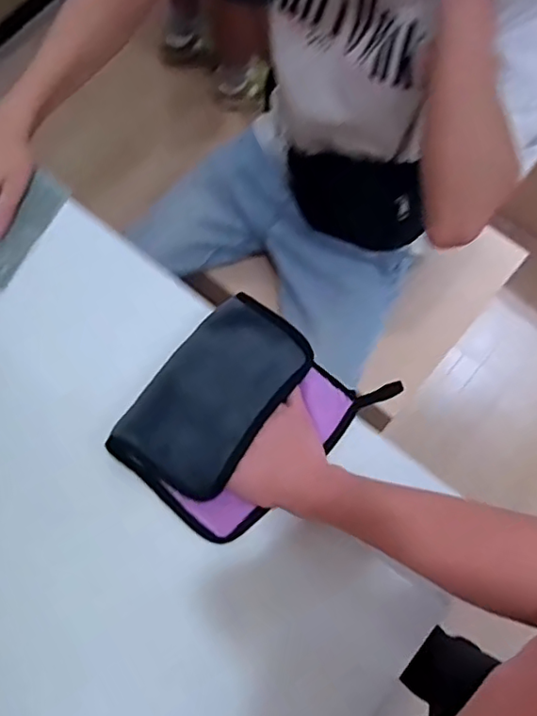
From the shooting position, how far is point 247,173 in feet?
3.11

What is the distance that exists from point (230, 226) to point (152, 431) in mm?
537

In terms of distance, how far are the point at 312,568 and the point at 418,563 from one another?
0.17 metres

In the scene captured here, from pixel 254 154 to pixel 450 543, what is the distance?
0.72 meters

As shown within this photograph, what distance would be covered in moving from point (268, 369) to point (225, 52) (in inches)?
51.55

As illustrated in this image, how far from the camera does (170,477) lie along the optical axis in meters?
0.52

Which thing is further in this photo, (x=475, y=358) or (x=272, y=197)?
(x=475, y=358)

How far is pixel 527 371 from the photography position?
4.923 ft

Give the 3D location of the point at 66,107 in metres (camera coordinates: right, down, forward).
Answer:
(-0.555, -0.679, 1.659)

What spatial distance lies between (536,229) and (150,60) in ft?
3.70

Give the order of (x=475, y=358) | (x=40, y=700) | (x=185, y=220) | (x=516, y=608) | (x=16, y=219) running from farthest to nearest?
(x=475, y=358), (x=185, y=220), (x=16, y=219), (x=40, y=700), (x=516, y=608)

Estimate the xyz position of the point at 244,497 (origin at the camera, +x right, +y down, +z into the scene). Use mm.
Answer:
(-22, 127, 512)

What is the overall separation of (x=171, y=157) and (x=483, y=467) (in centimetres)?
125.9

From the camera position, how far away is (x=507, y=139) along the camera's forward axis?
20.82 inches

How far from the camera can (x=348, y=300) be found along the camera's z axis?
0.93 meters

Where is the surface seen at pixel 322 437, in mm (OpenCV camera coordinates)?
(50, 74, 530)

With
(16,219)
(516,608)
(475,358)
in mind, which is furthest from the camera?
(475,358)

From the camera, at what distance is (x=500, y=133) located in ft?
1.73

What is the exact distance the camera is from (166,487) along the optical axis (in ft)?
1.70

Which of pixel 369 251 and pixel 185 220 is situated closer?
pixel 369 251

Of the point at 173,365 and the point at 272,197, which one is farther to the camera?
the point at 272,197

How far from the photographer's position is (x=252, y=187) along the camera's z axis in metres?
0.95

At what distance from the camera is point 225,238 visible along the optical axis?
99.5 cm
